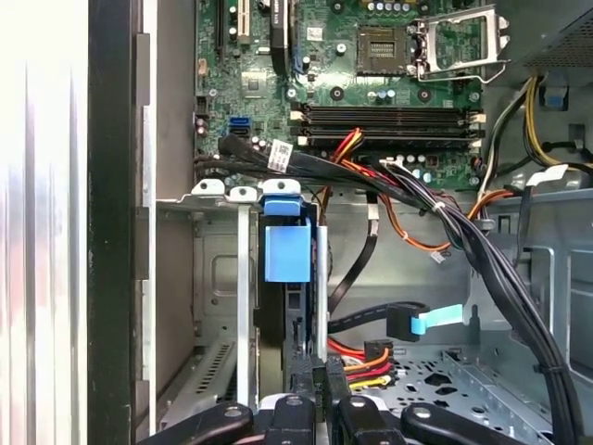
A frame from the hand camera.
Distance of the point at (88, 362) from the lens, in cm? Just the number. 15.4
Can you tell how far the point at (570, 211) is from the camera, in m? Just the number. 0.214
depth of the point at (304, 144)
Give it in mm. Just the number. 290
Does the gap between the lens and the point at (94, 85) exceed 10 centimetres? Yes.
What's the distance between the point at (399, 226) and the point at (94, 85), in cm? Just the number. 23.4
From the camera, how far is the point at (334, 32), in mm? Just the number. 311
